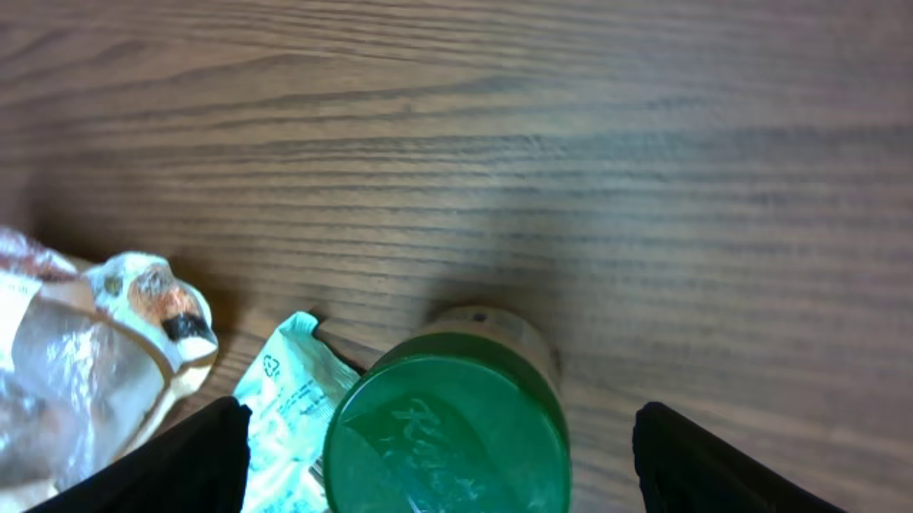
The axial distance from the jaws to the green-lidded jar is 16 millimeters.
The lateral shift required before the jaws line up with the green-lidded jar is 1 millimeter left.
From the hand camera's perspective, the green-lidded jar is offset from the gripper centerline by 22 millimeters down.
